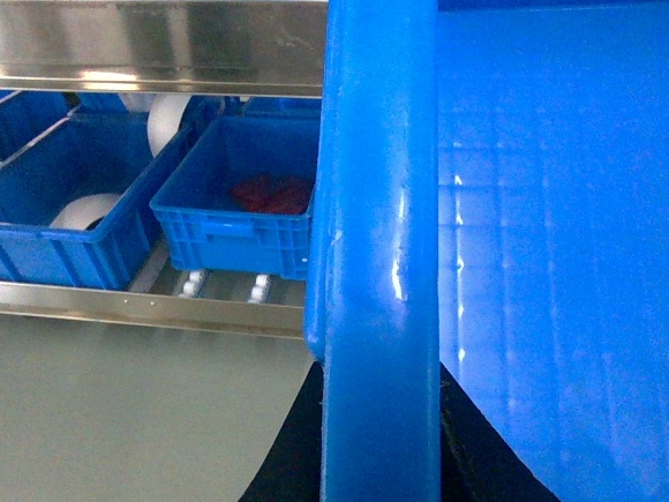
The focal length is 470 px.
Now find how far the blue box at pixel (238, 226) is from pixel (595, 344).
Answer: A straight line from pixel (595, 344) to the blue box at pixel (238, 226) would be 29in long.
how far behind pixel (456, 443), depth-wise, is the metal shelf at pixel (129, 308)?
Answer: Relative to pixel (456, 443), the metal shelf at pixel (129, 308) is further back by 33in.
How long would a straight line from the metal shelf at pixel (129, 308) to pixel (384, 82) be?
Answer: Going straight from the metal shelf at pixel (129, 308) to pixel (384, 82) covers 37in.
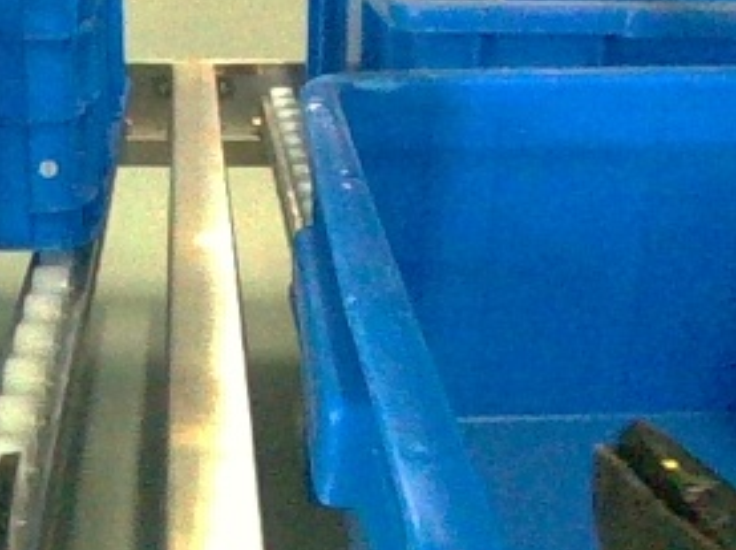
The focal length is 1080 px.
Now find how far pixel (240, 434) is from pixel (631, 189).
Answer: A straight line from pixel (631, 189) to pixel (240, 434) would be 8in long.
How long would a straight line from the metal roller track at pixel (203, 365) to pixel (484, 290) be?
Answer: Going straight from the metal roller track at pixel (203, 365) to pixel (484, 290) covers 6in.
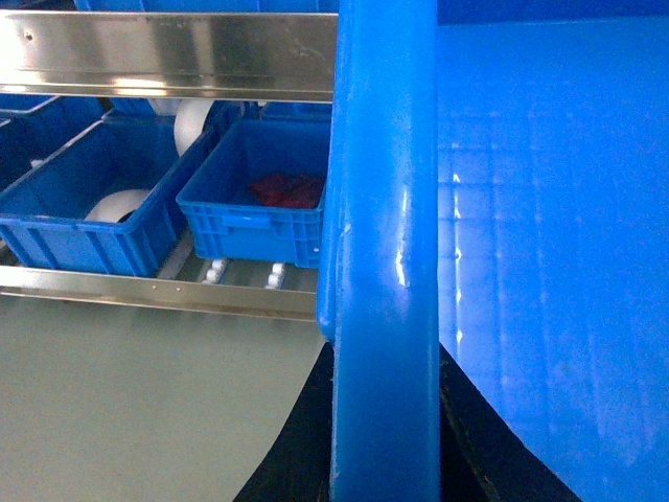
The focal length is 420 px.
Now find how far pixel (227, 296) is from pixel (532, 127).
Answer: A straight line from pixel (532, 127) to pixel (227, 296) would be 30in long.
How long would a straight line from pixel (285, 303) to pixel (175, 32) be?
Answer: Going straight from pixel (285, 303) to pixel (175, 32) covers 22in.
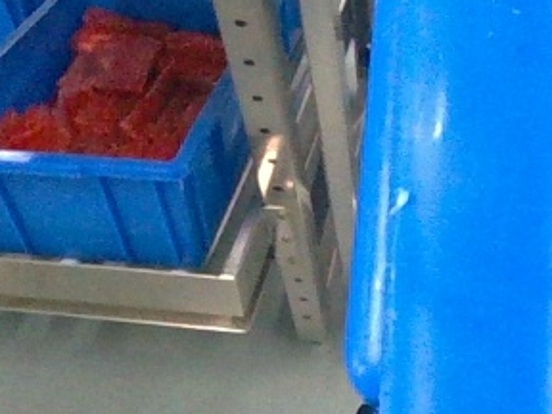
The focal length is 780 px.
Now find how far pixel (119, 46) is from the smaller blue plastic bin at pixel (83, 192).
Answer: A straight line from the smaller blue plastic bin at pixel (83, 192) to pixel (119, 46) would be 14in long.
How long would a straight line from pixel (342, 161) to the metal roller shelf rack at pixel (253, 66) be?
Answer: Going straight from pixel (342, 161) to the metal roller shelf rack at pixel (253, 66) covers 8in.
